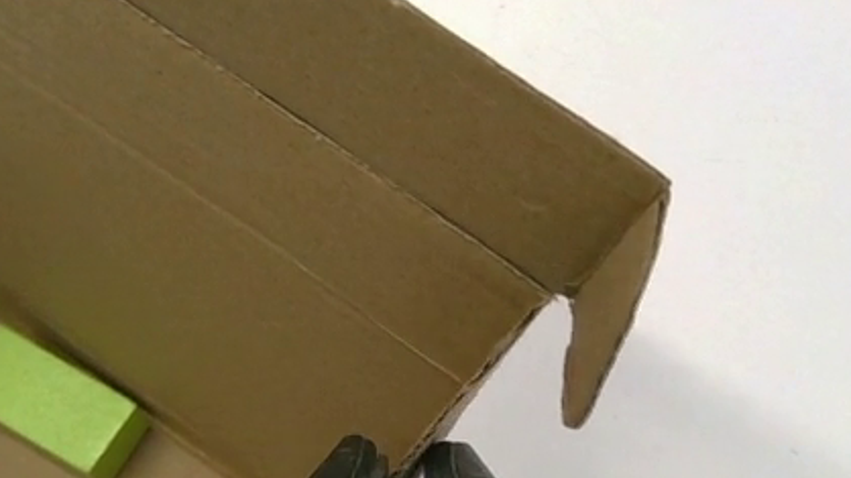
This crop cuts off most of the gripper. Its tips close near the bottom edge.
Question: Does the TCP fall short of the small green block located at (17, 383) after 20 centimetres along its heading? Yes or no?
Answer: no

Question: Check the distance from my fingertips to the box located at (129, 129). A rough figure will do. Tell me briefly.
Answer: My estimate: 9 centimetres.

Question: If I wanted my jaws lined up with the small green block located at (17, 383), how far would I slide sideways? A rough figure will do. Tell me briefly.
Answer: Looks like 12 centimetres to the left.

